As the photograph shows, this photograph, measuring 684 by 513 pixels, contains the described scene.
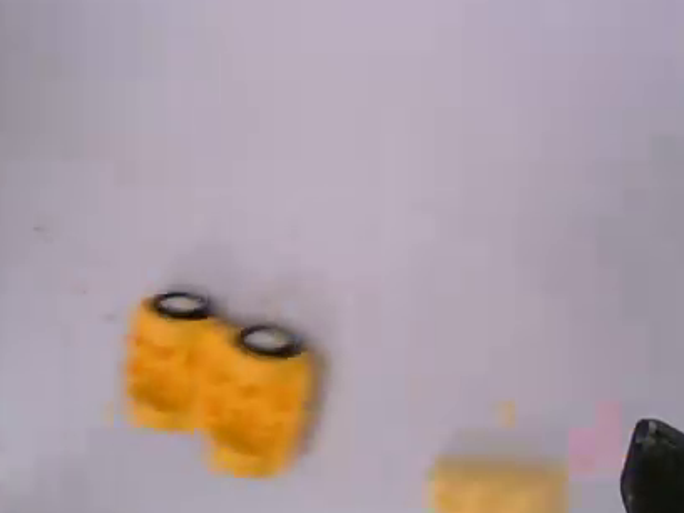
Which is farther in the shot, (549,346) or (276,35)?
(276,35)

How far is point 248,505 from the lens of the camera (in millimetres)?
310

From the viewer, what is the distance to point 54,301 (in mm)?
343

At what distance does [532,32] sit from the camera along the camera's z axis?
0.776ft

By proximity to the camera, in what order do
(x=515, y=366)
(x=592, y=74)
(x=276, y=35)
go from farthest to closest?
1. (x=276, y=35)
2. (x=515, y=366)
3. (x=592, y=74)

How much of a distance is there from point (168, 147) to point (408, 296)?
0.13 m

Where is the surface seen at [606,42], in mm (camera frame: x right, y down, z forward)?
(91, -74, 228)

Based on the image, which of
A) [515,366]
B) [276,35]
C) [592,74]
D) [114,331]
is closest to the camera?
[592,74]

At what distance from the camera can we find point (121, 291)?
32.4 cm

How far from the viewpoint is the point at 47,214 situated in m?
0.34

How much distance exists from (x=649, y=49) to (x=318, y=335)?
166 mm

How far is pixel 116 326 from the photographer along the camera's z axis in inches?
12.93

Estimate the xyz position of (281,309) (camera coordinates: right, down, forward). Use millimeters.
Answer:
(-27, 23, 290)

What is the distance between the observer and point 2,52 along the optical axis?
338 mm

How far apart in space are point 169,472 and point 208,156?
0.16 m

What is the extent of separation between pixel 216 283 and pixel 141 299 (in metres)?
0.05

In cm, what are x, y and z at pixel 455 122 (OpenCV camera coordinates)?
(4.3, -5.1, 25.1)

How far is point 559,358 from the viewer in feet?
0.81

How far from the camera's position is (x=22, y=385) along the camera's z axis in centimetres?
36.0

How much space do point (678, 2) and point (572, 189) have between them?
0.07 m

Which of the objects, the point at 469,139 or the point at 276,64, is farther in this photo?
the point at 276,64

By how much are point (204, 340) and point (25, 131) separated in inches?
6.26
